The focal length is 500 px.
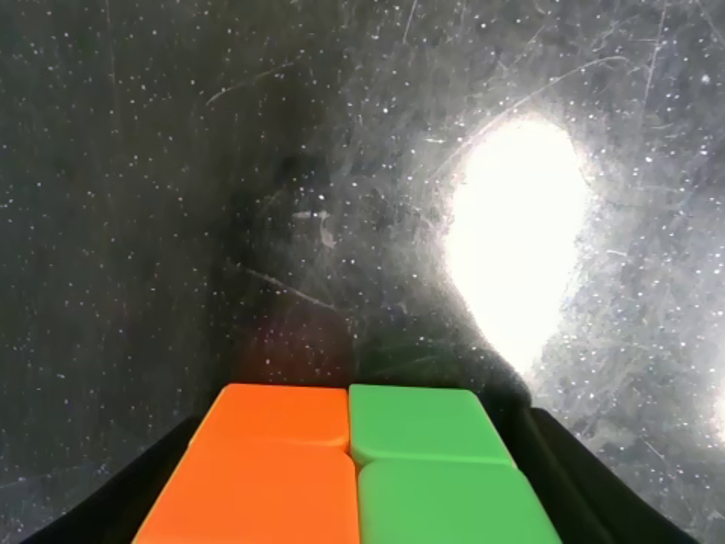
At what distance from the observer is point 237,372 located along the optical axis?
10.3 cm

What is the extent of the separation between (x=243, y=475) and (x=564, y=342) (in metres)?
0.070

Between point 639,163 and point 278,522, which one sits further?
point 639,163

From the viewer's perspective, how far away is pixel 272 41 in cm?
9.2

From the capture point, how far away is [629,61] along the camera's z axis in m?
0.096

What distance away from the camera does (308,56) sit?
9.3 centimetres

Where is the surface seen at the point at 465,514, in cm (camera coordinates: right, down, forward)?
(1.4, 3.3, 6.7)

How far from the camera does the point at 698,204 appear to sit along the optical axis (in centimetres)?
10.1

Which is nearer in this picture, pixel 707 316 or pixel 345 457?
pixel 345 457

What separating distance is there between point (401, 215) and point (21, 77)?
78mm

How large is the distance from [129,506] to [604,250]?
0.096 meters

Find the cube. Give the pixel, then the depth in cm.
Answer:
(349, 472), 7.4 cm

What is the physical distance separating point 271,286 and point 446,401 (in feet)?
0.135

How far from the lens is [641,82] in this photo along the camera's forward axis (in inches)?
3.80

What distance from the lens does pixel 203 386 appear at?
4.04 inches

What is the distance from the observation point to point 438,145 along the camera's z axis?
9.7 centimetres

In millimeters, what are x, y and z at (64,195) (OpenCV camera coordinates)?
(-60, -15, 95)
